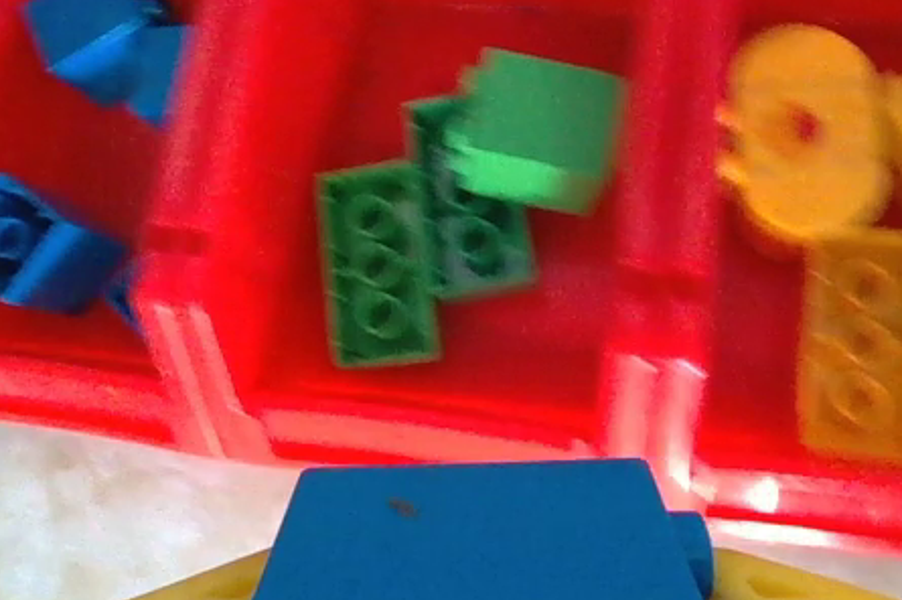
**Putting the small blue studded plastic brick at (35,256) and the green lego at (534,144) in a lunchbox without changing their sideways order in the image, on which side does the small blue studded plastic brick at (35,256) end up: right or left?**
left

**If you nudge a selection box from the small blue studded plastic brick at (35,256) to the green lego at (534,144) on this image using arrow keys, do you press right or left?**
right

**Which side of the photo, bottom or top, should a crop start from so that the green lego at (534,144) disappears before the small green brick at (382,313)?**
top

